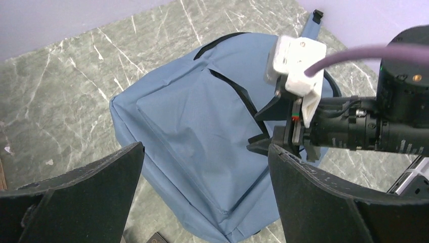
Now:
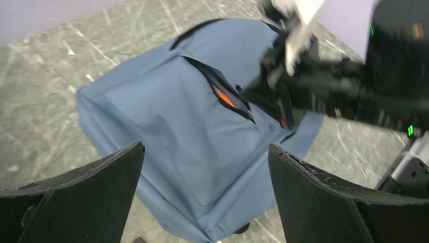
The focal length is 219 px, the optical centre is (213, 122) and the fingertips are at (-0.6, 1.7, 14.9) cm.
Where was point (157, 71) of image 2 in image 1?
[184, 81]
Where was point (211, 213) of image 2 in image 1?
[230, 218]
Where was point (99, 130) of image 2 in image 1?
[131, 137]
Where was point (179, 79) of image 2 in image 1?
[205, 91]
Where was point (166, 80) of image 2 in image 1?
[192, 91]
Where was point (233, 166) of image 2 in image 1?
[252, 176]
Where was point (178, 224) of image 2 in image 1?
[200, 225]
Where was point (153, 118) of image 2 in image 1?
[180, 128]
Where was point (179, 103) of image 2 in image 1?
[205, 115]
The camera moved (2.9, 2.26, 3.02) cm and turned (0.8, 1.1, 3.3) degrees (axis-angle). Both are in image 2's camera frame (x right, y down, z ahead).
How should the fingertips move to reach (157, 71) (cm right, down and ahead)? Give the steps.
Same point in image 1: (184, 81)
Lens distortion: small
Without the rotation = (184, 81) rotated by (-0.8, -1.1, -3.3) degrees = (178, 86)
Disparity in x = 178 - 157 = 21 px
Pixels from centre = 178 - 213 = -35 px
Depth = (focal length * move right - pixels from centre * move ahead) / disparity = (219 * 2.9 - (-35) * 3.02) / 21 = (635.1 - (-105.7)) / 21 = 740.8 / 21 = 35.3 cm
Right of the camera = (x - centre x) * depth / focal length = (157 - 213) * 35.3 / 219 = -9.0 cm
Down from the camera = (y - centre y) * depth / focal length = (71 - 122) * 35.3 / 219 = -8.2 cm
From the fingertips = (right, down, depth) - fingertips = (-9.0, -8.2, 35.3) - (-0.6, 1.7, 14.9) = (-8.4, -9.9, 20.4) cm
Would closing now pinch that exact spot? no
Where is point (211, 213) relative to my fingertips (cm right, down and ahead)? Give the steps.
Same point in image 1: (230, 218)
Lens distortion: small, but there's too little parallax to triangulate reliably
Depth by eye ~ 28.4 cm
Right of the camera = (x - centre x) * depth / focal length = (211 - 213) * 28.4 / 219 = -0.3 cm
Down from the camera = (y - centre y) * depth / focal length = (213 - 122) * 28.4 / 219 = 11.8 cm
From the fingertips = (right, down, depth) - fingertips = (-0.3, 11.8, 28.4) - (-0.6, 1.7, 14.9) = (0.3, 10.1, 13.5) cm
Would closing now pinch that exact spot? no
